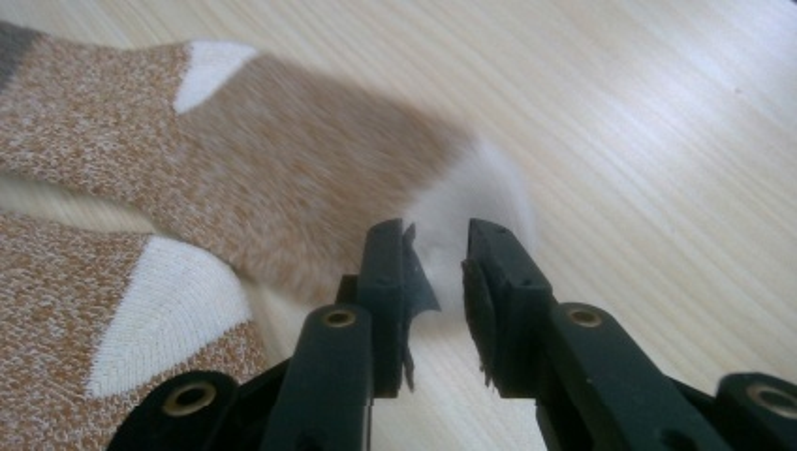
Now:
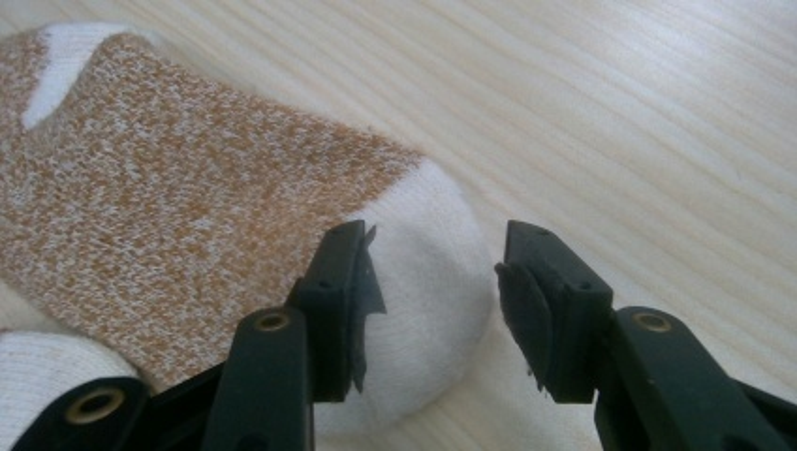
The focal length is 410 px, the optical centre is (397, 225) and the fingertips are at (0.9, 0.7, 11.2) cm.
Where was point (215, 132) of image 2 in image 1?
[315, 114]
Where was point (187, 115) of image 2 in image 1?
[298, 102]
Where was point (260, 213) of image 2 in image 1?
[343, 177]
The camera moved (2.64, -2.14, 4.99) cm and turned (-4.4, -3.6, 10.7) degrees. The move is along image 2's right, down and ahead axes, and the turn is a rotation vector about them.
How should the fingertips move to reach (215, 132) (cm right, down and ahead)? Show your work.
In image 1: (315, 114)
Lens distortion: small
Without the rotation = (315, 114) rotated by (4.4, 3.6, -10.7) degrees = (318, 96)
Disparity in x = 318 - 215 = 103 px
Pixels from centre = 318 - 397 = -79 px
Depth = (focal length * move right - pixels from centre * move ahead) / disparity = (410 * 2.64 - (-79) * 4.99) / 103 = (1082.4 - (-394.21)) / 103 = 1476.61 / 103 = 14.3 cm
Right of the camera = (x - centre x) * depth / focal length = (215 - 397) * 14.3 / 410 = -6.3 cm
Down from the camera = (y - centre y) * depth / focal length = (132 - 225) * 14.3 / 410 = -3.2 cm
From the fingertips = (right, down, depth) - fingertips = (-6.3, -3.2, 14.3) - (0.9, 0.7, 11.2) = (-7.2, -3.9, 3.1) cm
Between the fingers? no
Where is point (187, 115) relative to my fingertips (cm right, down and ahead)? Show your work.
In image 1: (298, 102)
Lens distortion: small
Without the rotation = (298, 102) rotated by (4.4, 3.6, -10.7) degrees = (299, 88)
Disparity in x = 299 - 187 = 112 px
Pixels from centre = 299 - 397 = -98 px
Depth = (focal length * move right - pixels from centre * move ahead) / disparity = (410 * 2.64 - (-98) * 4.99) / 112 = (1082.4 - (-489.02)) / 112 = 1571.42 / 112 = 14.0 cm
Right of the camera = (x - centre x) * depth / focal length = (187 - 397) * 14.0 / 410 = -7.2 cm
Down from the camera = (y - centre y) * depth / focal length = (115 - 225) * 14.0 / 410 = -3.8 cm
From the fingertips = (right, down, depth) - fingertips = (-7.2, -3.8, 14.0) - (0.9, 0.7, 11.2) = (-8.1, -4.5, 2.8) cm
Between the fingers? no
